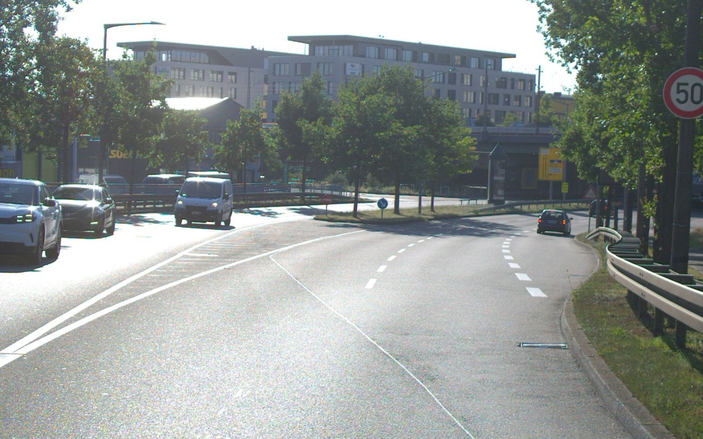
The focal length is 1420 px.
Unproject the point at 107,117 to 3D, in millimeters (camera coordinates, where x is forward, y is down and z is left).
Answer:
(59763, -4281, 10297)

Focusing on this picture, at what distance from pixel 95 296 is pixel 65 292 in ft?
2.56

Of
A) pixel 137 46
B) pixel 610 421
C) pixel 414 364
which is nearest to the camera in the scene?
pixel 610 421

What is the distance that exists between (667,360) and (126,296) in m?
9.41

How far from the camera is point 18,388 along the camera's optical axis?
10.6m

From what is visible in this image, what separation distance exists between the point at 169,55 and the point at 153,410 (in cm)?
6213

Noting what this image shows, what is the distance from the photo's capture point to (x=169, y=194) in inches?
2916

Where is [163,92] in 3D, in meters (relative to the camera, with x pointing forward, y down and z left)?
(71.62, -6.37, 9.49)

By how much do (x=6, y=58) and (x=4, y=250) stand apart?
1776cm

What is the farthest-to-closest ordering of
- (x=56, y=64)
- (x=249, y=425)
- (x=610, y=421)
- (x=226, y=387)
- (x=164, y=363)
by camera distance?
(x=56, y=64) → (x=164, y=363) → (x=226, y=387) → (x=610, y=421) → (x=249, y=425)

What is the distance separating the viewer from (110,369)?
1198cm

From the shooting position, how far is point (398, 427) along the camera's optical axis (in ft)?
31.5

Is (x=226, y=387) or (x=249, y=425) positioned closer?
(x=249, y=425)

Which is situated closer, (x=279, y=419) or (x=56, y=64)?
(x=279, y=419)

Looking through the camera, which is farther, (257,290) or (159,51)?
(159,51)

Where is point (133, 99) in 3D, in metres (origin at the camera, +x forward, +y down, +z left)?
(57.85, -4.89, 8.91)

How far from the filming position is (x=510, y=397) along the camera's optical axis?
37.9 ft

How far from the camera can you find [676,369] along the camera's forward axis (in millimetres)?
12204

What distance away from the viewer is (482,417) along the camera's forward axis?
10211 millimetres

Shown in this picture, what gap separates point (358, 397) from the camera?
10929 millimetres

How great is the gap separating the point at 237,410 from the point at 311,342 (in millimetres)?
4999

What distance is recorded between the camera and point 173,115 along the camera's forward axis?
69.8 m

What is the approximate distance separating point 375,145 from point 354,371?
66434mm
